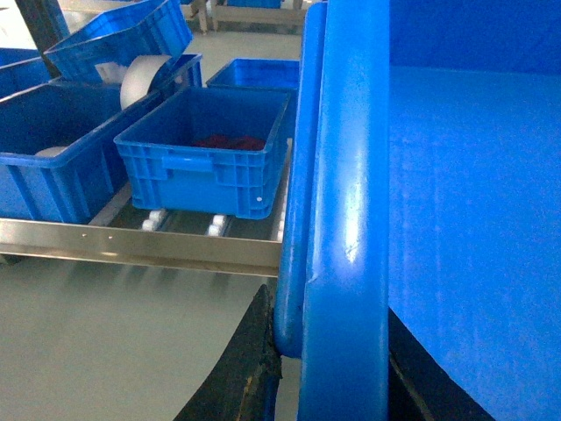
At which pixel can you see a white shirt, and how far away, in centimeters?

I can't see the white shirt here.

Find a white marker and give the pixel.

I don't see any white marker in this image.

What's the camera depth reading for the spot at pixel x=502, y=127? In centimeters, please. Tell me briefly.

From the viewpoint of this photo, the spot at pixel x=502, y=127 is 25.7 centimeters away.

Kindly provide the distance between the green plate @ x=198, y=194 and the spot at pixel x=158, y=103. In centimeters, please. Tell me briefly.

I can't answer that: there isn't a green plate in the photo.

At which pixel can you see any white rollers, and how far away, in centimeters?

x=152, y=218, 77.6 centimeters

